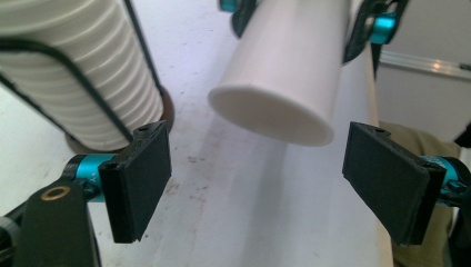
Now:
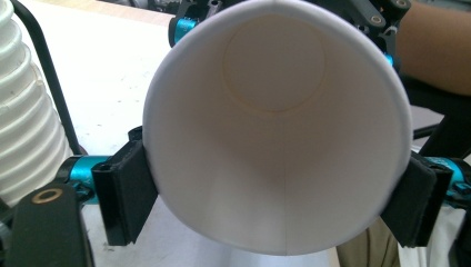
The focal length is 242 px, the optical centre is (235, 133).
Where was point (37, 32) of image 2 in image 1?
out of view
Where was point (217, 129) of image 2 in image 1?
hidden
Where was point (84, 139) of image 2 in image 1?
[162, 79]
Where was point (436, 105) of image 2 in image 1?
out of view
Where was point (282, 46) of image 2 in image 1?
out of view
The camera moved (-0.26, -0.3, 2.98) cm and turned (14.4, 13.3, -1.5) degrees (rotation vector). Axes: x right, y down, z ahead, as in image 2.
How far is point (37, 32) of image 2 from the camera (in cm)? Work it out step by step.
Same point in image 1: out of view, so can't triangulate
Estimated depth ≈ 13.7 cm
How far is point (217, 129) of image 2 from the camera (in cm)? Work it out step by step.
Same point in image 1: hidden, so can't triangulate
Estimated depth ≈ 12.8 cm
